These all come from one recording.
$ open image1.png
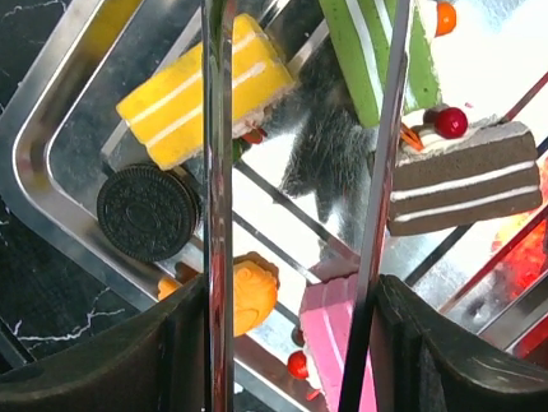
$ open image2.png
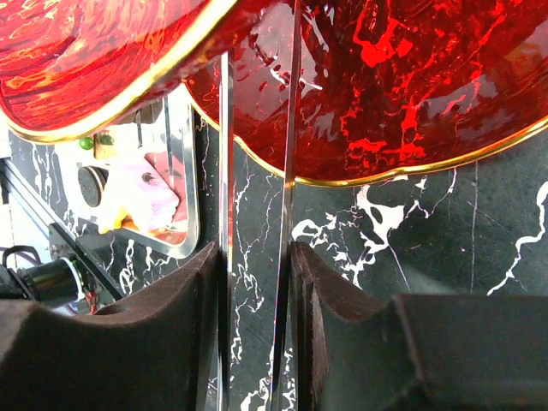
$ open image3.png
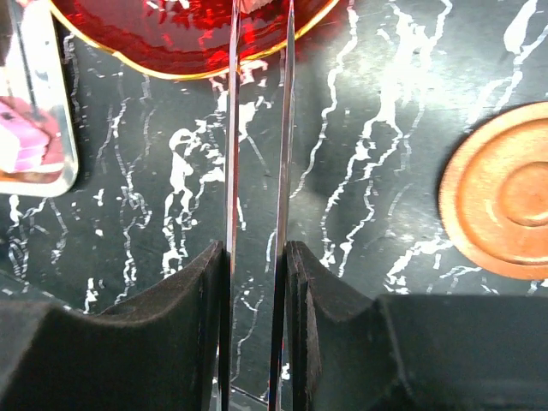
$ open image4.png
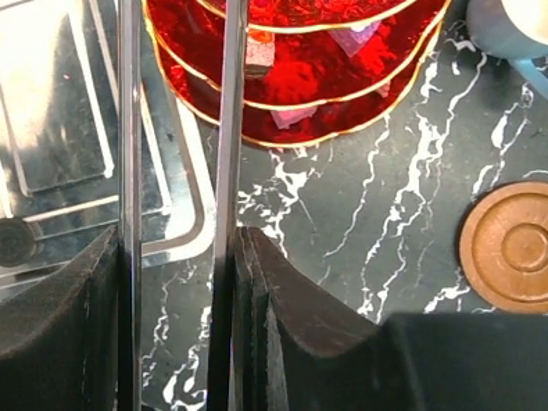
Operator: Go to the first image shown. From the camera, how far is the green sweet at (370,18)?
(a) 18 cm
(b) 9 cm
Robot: a
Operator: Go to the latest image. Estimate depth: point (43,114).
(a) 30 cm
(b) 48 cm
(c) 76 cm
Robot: b
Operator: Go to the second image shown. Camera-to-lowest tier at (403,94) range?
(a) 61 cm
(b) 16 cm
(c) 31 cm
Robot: b
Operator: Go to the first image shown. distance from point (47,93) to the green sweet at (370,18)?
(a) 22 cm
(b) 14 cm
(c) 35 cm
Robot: b
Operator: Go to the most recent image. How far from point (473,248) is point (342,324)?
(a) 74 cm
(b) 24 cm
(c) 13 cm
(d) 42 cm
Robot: d
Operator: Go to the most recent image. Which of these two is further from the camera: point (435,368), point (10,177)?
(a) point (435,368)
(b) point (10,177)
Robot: b
